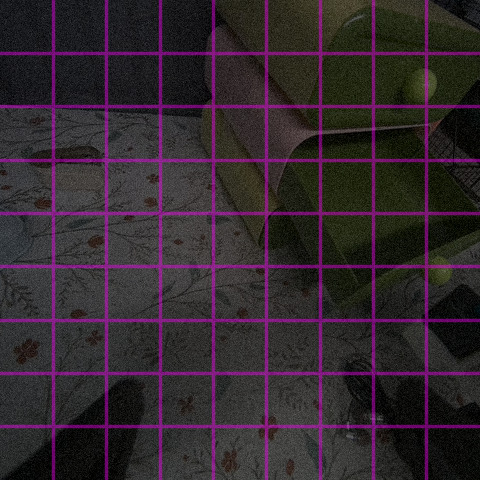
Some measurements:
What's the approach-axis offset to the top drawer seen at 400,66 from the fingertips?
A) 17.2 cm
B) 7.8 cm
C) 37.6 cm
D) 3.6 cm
A)
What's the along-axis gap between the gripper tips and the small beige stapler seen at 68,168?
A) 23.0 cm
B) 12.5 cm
A)
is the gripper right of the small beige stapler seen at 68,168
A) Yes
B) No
A)
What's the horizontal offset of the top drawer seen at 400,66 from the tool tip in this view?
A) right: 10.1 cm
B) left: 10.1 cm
A)
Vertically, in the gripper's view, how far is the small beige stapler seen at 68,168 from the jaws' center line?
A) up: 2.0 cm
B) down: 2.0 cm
A)
